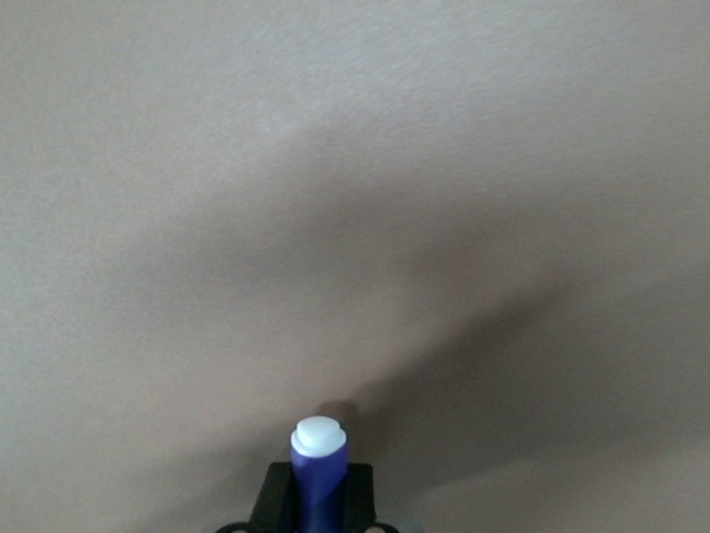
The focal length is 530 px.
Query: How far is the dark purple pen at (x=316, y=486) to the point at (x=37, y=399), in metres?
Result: 0.094
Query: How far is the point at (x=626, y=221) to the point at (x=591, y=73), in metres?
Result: 0.038
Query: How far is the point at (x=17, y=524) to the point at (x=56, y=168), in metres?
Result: 0.124
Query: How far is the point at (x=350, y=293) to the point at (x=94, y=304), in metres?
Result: 0.076
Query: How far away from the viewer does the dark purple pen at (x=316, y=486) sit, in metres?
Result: 0.141
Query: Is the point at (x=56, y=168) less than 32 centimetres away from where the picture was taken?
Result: Yep.
